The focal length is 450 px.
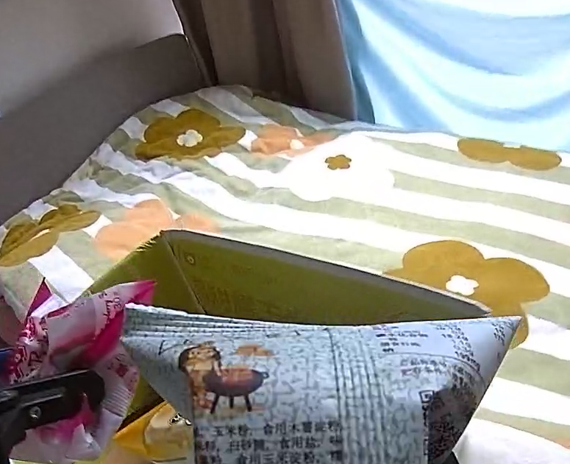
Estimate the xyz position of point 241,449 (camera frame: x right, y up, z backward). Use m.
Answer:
(-0.009, -0.039, -0.076)

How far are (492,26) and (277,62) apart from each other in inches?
29.94

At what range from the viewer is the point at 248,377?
3.36 inches

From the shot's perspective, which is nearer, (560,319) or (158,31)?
(560,319)

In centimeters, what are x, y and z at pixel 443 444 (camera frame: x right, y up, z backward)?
(3.2, -4.2, -8.0)

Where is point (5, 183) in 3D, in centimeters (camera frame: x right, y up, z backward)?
(-76.6, 18.2, -108.1)

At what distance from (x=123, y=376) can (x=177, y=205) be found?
35.27 inches

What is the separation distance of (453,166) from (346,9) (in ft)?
2.372

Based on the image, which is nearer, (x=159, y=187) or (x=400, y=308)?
(x=400, y=308)

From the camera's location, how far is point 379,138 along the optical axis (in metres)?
1.162

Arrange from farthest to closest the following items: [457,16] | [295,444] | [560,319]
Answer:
[457,16] → [560,319] → [295,444]

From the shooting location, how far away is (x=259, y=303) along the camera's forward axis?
38.3cm

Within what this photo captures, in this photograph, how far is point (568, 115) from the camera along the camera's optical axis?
3.814 ft

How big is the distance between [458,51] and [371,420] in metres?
1.441

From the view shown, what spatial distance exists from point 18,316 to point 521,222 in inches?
39.20

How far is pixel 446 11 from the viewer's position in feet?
4.009

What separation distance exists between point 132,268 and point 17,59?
3.717 ft

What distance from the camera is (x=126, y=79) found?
4.509 ft

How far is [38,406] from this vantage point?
0.487 ft

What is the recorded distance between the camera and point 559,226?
0.775m

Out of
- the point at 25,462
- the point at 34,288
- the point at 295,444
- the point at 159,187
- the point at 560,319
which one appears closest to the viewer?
the point at 295,444

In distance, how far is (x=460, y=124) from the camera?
139.7cm

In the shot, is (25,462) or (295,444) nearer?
(295,444)
